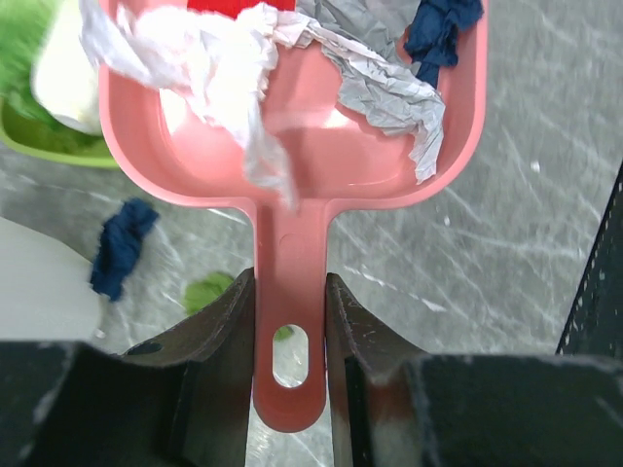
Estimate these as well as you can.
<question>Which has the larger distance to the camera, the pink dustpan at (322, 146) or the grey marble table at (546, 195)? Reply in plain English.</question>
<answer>The grey marble table is deeper.</answer>
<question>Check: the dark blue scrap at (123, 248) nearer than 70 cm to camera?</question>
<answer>yep</answer>
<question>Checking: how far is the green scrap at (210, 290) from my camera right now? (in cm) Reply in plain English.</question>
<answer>Depth: 40.2 cm.</answer>
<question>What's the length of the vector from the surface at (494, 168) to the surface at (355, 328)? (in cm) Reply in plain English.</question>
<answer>It comes to 36.5 cm.</answer>
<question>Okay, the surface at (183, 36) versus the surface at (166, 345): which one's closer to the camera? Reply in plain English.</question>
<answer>The surface at (166, 345), it seems.</answer>
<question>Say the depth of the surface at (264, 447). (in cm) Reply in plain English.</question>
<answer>37.2 cm from the camera.</answer>
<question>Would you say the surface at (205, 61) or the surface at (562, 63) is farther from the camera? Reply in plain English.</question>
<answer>The surface at (562, 63) is the more distant one.</answer>
